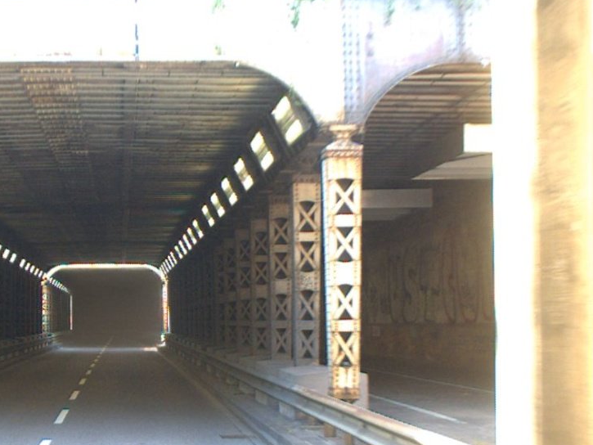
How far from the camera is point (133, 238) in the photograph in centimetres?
5391

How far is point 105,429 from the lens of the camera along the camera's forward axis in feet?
64.0

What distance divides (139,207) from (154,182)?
7025 millimetres

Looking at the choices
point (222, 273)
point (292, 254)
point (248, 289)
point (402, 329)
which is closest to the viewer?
point (292, 254)

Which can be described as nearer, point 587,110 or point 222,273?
point 587,110

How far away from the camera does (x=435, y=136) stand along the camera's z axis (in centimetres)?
2485

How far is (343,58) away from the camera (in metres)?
17.7

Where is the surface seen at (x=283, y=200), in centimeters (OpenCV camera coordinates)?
(-24, -38, 2419)

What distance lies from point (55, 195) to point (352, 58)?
18.4 metres

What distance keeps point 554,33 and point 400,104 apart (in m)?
12.2

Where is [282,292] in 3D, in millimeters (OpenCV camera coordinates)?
(-258, 1211, 24194)

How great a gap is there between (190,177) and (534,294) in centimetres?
2258

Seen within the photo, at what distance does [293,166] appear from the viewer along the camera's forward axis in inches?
857

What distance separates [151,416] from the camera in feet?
73.2

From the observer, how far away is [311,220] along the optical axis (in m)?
20.9

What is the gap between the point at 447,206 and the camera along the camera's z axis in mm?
36878

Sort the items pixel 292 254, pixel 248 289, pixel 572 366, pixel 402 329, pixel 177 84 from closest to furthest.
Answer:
pixel 572 366, pixel 177 84, pixel 292 254, pixel 248 289, pixel 402 329

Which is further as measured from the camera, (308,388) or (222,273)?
(222,273)

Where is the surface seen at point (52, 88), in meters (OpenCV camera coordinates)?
(-3.49, -1.84, 18.89)

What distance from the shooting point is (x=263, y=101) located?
2044 cm

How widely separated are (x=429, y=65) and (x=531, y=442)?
950cm

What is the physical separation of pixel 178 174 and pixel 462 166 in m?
8.72
